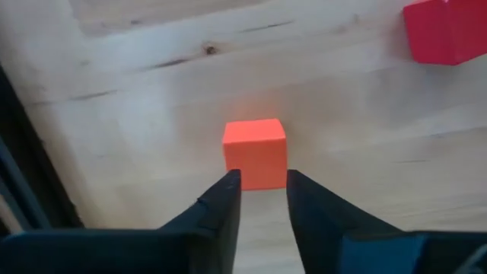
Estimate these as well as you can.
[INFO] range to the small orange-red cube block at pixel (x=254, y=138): 11.6 cm
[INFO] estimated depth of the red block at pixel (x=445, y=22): 10.0 cm
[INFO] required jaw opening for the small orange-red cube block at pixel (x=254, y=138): 2.8 cm
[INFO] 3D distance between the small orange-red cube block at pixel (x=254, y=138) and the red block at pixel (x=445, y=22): 9.2 cm
